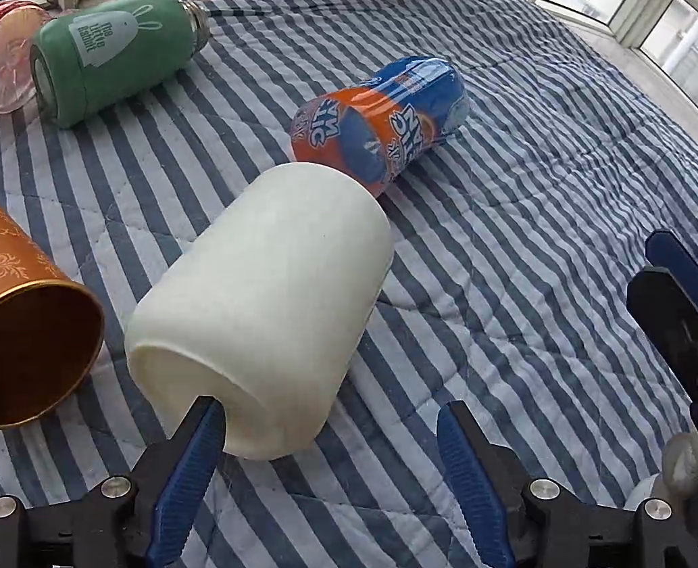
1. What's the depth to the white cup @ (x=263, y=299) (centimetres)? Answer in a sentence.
It's roughly 11.0 cm from the lens.
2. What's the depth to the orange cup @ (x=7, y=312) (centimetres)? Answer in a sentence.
It's roughly 14.5 cm from the lens.
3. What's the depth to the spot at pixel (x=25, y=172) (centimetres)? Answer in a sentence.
It's roughly 19.6 cm from the lens.
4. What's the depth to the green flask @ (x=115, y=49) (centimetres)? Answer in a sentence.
It's roughly 19.8 cm from the lens.
